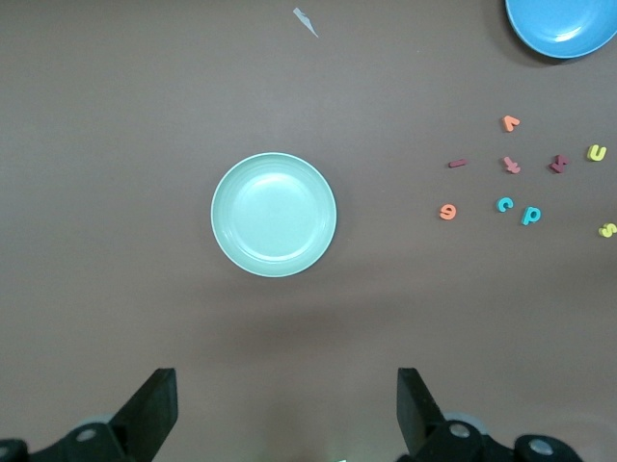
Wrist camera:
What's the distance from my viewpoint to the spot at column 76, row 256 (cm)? 61.2 centimeters
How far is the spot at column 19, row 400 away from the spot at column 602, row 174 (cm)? 107.0 centimeters
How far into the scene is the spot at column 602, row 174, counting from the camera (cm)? 62.3 centimeters
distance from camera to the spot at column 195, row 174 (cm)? 60.0 centimeters
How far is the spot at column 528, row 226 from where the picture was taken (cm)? 63.2 centimeters
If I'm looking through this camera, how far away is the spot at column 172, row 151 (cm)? 59.3 centimeters
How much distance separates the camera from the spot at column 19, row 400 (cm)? 64.5 centimeters
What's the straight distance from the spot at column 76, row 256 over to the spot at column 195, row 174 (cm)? 24.1 centimeters
